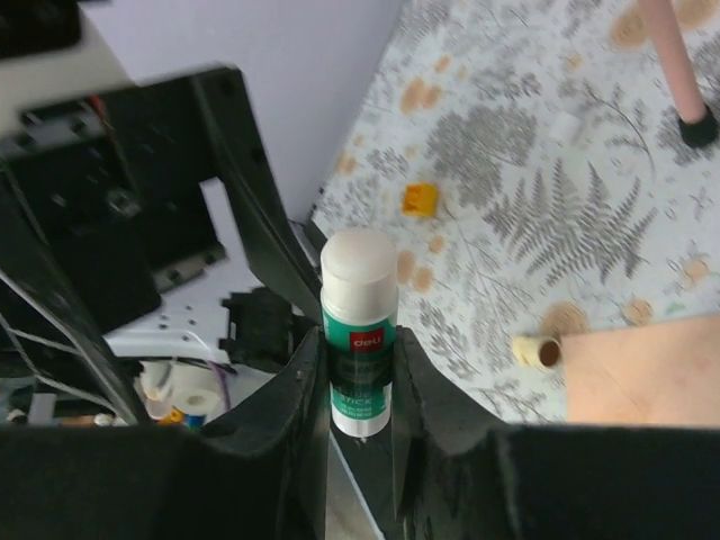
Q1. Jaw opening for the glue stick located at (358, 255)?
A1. about 0.7 in

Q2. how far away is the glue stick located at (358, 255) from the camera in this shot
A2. about 4.2 in

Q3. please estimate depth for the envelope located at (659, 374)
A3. about 11.9 in

